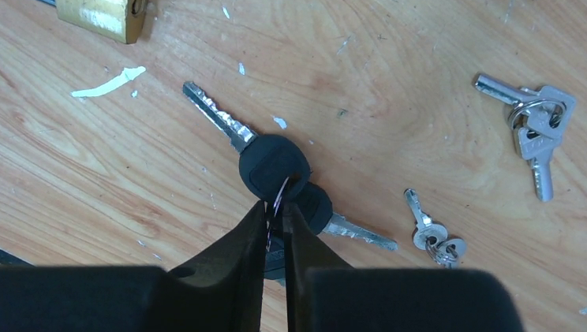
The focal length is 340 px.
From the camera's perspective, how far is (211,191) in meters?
0.155

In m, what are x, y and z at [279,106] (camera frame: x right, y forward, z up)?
(-0.006, 0.140, 0.025)

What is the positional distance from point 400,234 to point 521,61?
8.9cm

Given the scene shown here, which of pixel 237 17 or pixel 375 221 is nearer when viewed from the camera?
pixel 237 17

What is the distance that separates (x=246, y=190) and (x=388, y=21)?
0.299 ft

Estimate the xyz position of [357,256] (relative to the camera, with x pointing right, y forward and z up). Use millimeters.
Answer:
(31, 169, -45)

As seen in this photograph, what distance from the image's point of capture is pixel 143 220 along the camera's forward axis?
0.530ft

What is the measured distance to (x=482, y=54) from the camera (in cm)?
13.1

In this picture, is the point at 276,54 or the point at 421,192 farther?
the point at 421,192

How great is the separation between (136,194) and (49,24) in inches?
3.00

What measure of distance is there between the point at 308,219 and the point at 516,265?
110 millimetres

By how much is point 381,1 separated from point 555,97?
0.262 ft

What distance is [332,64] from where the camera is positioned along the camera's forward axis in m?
0.133

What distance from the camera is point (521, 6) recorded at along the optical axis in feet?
0.409

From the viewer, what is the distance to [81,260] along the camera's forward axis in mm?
171

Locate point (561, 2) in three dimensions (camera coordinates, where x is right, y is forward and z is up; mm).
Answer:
(98, 124, 60)

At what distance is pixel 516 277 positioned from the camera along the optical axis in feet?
0.567

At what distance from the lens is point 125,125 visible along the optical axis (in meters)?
0.143

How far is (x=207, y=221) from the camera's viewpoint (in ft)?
0.530

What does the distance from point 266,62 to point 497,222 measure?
0.130 meters

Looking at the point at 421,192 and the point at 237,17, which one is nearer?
the point at 237,17
